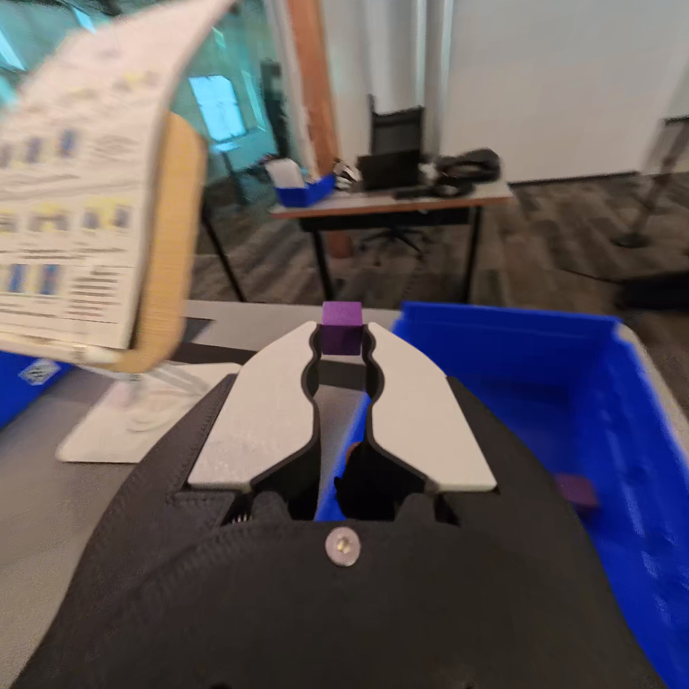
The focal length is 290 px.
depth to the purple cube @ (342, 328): 13.8 cm
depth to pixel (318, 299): 243.5 cm
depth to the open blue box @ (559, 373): 34.0 cm
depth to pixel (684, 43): 263.5 cm
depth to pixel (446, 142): 358.9 cm
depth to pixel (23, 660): 23.9 cm
